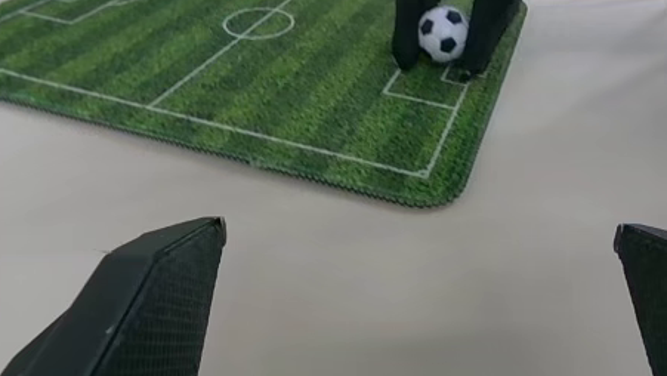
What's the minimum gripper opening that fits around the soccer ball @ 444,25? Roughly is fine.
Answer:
approximately 2 centimetres
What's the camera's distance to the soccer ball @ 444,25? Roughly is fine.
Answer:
approximately 22 centimetres
